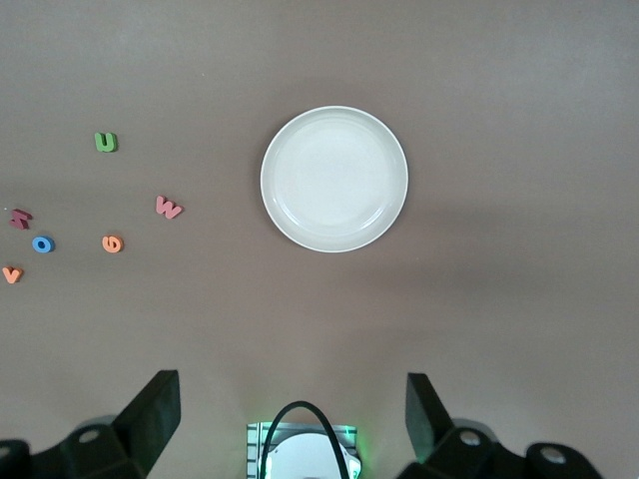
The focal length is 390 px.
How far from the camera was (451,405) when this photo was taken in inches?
26.67

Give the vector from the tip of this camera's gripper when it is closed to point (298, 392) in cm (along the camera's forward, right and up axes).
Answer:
(49.8, -3.0, -20.1)

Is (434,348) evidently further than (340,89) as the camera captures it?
Yes

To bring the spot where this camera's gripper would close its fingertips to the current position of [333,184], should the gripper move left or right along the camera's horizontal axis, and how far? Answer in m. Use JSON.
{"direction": "right", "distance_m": 0.028}

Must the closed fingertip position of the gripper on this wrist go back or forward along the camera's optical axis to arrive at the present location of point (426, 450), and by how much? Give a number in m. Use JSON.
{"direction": "back", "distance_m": 0.045}

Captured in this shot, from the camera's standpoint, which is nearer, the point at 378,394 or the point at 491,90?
the point at 491,90

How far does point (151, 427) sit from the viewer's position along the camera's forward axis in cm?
12.4

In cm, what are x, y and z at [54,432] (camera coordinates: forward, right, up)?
(67.4, -47.1, -33.8)

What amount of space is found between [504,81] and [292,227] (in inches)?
13.54

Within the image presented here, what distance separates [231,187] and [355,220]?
0.599ft

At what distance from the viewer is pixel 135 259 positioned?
22.58 inches

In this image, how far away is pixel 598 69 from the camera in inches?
19.80

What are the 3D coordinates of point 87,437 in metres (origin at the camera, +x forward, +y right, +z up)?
(0.104, -0.064, -0.054)

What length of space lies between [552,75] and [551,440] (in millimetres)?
634

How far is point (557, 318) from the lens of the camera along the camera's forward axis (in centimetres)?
62.5

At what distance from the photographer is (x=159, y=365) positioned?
63.7 cm

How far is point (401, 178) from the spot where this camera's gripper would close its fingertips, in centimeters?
40.7

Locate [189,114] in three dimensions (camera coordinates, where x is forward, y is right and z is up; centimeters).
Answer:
(50.8, -17.5, 16.8)

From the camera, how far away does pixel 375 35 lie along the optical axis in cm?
48.2

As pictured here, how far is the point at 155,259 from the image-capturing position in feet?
1.885

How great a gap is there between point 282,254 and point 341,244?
0.091 metres

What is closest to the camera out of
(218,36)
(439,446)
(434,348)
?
(439,446)

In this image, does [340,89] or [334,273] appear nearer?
[340,89]

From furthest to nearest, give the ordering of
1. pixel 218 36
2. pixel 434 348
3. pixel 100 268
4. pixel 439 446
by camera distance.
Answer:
pixel 434 348, pixel 100 268, pixel 218 36, pixel 439 446

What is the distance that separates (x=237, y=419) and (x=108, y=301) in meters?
0.297

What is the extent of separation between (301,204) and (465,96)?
26.4 cm

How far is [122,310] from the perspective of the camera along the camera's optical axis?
1.971 ft
